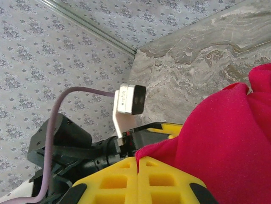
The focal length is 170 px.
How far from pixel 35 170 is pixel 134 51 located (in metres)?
0.697

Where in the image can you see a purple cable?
(53, 116)

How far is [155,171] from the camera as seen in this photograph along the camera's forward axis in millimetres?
73

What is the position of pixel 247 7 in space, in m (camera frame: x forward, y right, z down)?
(0.408, 0.278, -0.235)

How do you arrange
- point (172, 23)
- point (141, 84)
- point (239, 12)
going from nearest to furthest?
point (239, 12), point (172, 23), point (141, 84)

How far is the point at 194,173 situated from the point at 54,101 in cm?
68.7

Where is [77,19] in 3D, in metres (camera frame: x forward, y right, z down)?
(0.710, -0.252, -0.359)

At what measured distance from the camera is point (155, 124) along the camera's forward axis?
0.839 ft

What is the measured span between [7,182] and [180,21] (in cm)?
84.6

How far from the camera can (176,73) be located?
540 mm

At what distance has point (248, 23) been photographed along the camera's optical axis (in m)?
0.392

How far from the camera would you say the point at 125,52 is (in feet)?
2.841

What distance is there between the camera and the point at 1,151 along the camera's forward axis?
0.582m

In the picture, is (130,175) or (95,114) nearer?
(130,175)

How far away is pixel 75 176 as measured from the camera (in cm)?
25.3

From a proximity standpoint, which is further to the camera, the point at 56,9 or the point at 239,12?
the point at 56,9

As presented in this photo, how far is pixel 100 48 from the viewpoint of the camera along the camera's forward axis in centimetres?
79.1

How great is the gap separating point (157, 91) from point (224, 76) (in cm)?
23.6
